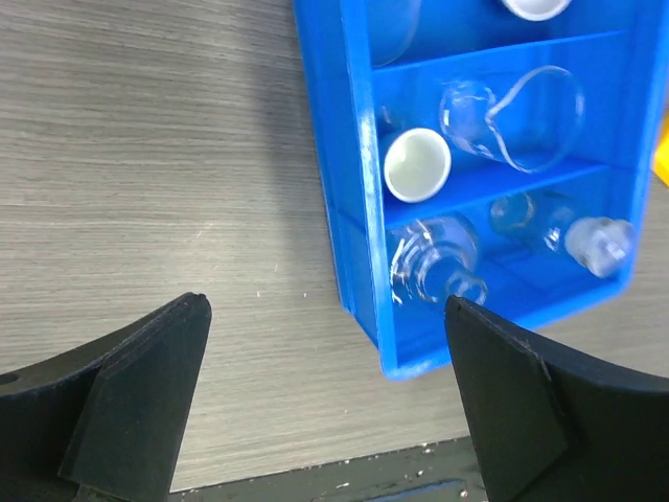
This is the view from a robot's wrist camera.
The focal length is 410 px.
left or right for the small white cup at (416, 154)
Right, as far as I can tell.
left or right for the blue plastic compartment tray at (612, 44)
Right, as far as I can tell.
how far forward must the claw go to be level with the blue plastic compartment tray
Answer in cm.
About 17.5 centimetres, forward only.
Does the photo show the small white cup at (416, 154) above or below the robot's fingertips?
The small white cup at (416, 154) appears above the robot's fingertips in the photo.
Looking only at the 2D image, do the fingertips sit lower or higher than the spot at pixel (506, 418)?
In the 2D image, the fingertips appear higher than the spot at pixel (506, 418).
